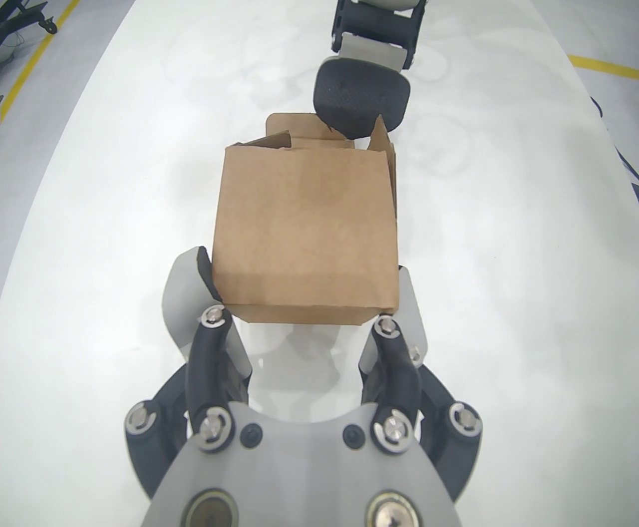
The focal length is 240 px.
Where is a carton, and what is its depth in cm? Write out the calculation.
Location: (304, 219)
Edges: (215, 228), (396, 234)
Size in the image = sqrt((396 - 215)**2 + (234 - 228)**2) = 181 px
Real size ~ 8.0 cm
Depth = focal length * real size / size in the image = 240 * 8.0 / 181 = 10.6 cm
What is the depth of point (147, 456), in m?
0.060
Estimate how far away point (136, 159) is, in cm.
21.5
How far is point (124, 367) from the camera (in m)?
0.164
